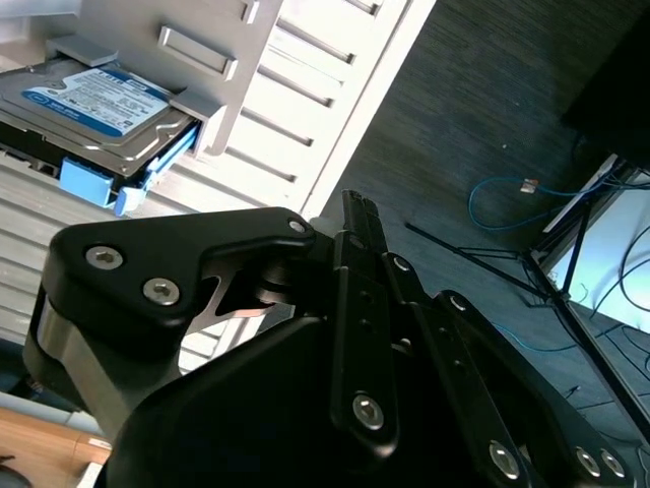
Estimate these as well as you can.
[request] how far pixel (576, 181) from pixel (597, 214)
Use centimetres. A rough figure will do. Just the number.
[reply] 13
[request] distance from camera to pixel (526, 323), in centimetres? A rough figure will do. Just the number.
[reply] 159
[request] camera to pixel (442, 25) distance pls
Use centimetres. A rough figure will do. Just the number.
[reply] 105
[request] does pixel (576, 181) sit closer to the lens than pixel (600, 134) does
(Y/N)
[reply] N
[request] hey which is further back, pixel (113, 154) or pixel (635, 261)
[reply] pixel (635, 261)
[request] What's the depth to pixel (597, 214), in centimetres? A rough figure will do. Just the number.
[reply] 118
